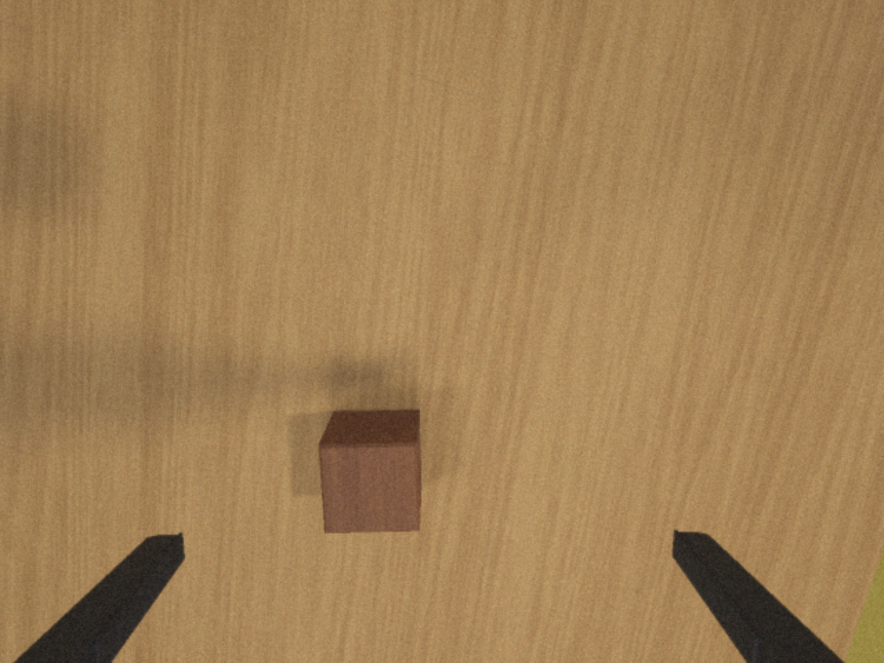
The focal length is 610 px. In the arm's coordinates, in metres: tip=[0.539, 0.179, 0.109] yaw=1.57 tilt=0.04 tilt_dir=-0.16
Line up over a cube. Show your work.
Cube: pixel (372, 471)
Spot straight below the gripper: (432, 360)
Gap right in the image ≈ -0.021 m
Gap up in the image ≈ -0.031 m
Image right, in the arm's axes = (cos(yaw), sin(yaw)) = (cos(1.57), sin(1.57)) = (0.001, 1.000)
Image up, in the arm's axes = (-sin(yaw), cos(yaw)) = (-1.000, 0.001)
Move = gap right · image right + gap up · image up = -0.021 · (0.001, 1.000) + (-0.031) · (-1.000, 0.001) = (0.031, -0.021) m
Goal = tip + move = (0.539, 0.179) + (0.031, -0.021) = (0.570, 0.158) m
Distance to move = √(0.031² + (-0.021)²) = 0.037 m
Lined up before moving (within 0.02 m)? 0.037 ≥ 0.02, so no
